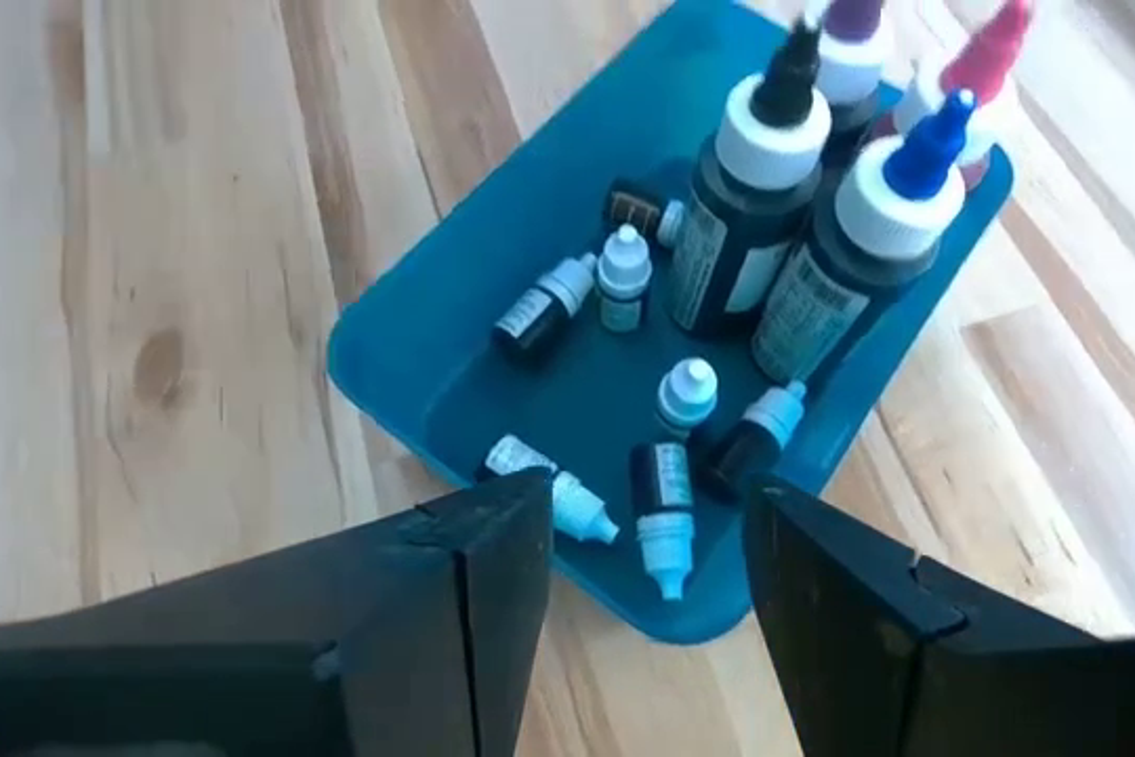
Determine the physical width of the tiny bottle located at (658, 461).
1.7 cm
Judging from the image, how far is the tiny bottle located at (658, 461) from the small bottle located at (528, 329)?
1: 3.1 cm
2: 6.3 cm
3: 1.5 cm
2: 6.3 cm
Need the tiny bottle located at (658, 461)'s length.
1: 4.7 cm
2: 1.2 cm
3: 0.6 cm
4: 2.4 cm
1: 4.7 cm
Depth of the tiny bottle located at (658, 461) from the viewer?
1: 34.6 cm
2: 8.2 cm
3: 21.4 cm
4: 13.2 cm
3: 21.4 cm
